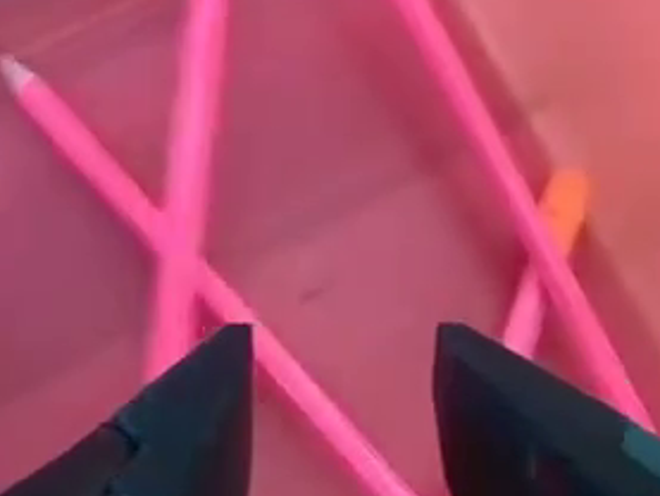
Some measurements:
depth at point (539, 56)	20.7 cm
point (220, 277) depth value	18.1 cm
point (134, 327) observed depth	17.4 cm
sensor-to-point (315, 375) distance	18.2 cm
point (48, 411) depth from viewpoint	16.7 cm
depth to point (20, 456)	16.4 cm
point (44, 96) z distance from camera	17.7 cm
